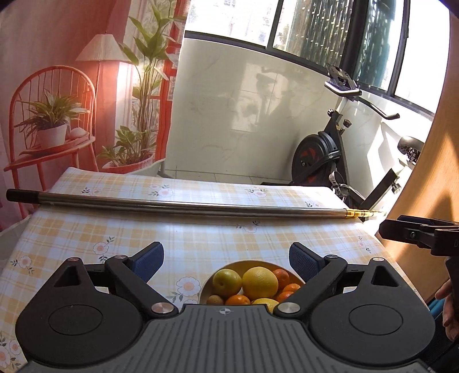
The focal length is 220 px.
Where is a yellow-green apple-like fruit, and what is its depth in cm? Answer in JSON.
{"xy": [226, 282], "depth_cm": 30.2}
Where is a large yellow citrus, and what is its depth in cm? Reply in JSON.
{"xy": [259, 282], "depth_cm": 30.3}
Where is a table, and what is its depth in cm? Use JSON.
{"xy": [200, 244], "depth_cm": 41.7}
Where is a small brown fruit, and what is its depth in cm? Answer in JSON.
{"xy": [215, 300], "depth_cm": 28.9}
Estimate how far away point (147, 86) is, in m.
0.951
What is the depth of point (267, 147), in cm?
167.7
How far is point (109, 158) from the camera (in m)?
0.973
